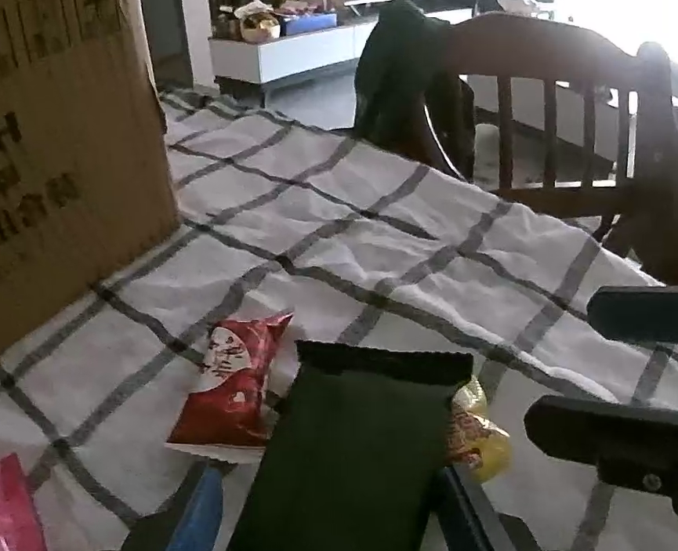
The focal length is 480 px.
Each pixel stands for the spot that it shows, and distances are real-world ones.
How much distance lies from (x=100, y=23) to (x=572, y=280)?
0.221 metres

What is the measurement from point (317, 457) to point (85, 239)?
5.48 inches

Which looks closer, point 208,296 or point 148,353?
point 148,353

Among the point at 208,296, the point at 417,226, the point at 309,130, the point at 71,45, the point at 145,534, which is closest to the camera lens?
the point at 145,534

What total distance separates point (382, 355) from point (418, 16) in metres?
0.334

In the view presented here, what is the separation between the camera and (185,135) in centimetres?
32.5

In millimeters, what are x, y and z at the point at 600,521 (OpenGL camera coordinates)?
(81, -72, -117)

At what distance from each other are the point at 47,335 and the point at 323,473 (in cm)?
14.1

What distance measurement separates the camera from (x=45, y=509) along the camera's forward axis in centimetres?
12.0

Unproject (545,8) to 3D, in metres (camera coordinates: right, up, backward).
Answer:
(1.724, 2.332, -3.374)

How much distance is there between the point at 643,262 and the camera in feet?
1.790

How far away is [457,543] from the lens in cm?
8.9

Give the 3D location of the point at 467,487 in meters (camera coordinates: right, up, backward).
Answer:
(0.029, -0.046, -0.097)

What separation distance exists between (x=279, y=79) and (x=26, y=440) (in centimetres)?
226.5

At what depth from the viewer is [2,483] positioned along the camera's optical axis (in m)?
0.112

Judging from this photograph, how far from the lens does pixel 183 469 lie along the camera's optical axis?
13.3cm

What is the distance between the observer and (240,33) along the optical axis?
2.048m

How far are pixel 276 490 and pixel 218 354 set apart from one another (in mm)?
52

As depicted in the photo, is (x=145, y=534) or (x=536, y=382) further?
(x=536, y=382)

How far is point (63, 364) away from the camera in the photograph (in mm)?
167

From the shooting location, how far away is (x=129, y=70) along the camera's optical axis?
16.7 centimetres

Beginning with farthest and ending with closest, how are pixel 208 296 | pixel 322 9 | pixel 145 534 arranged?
pixel 322 9 > pixel 208 296 > pixel 145 534

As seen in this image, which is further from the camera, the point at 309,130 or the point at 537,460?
the point at 309,130
